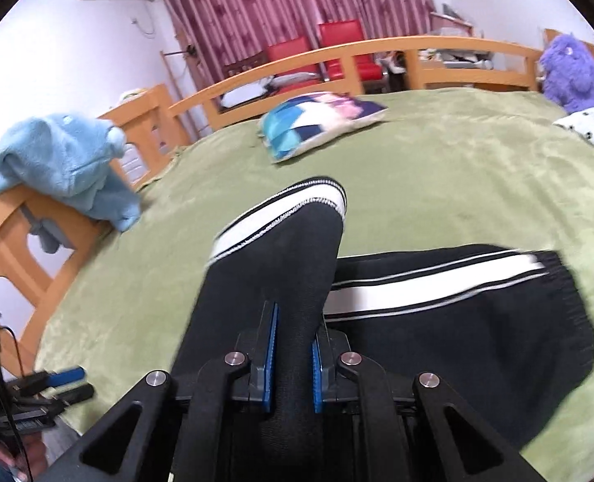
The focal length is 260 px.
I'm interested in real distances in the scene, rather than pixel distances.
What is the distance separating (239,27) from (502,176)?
2406 millimetres

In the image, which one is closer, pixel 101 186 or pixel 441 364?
pixel 441 364

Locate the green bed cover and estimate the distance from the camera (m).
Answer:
(432, 161), 0.456 m

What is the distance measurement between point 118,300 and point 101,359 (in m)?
0.14

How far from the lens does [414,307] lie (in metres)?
0.19

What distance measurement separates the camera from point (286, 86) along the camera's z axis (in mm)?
1619

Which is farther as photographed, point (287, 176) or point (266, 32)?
point (266, 32)

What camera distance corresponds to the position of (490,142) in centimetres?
45.4

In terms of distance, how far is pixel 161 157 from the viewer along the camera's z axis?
102.7 centimetres

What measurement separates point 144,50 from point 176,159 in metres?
1.49

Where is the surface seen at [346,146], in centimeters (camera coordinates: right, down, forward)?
(12.6, -23.9, 60.9)

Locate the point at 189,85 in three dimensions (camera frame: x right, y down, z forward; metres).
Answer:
(-1.114, -1.641, 2.151)

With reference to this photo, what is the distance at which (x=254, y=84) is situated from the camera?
174.1cm

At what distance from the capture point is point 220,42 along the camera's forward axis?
1.78m

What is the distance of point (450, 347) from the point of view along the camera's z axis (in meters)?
0.16

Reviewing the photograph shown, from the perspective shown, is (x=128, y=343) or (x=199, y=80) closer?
(x=128, y=343)

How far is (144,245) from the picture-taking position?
558 mm

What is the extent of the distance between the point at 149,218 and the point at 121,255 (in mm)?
154
